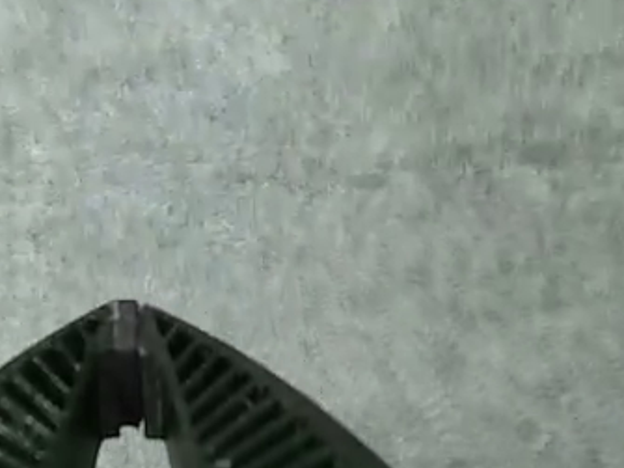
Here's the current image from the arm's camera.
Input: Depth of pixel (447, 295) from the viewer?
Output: 26.4 cm
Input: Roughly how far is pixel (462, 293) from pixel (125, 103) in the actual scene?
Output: 11.6 cm
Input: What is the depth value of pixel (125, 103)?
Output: 24.9 cm
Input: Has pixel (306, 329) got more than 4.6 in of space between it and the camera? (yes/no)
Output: Yes
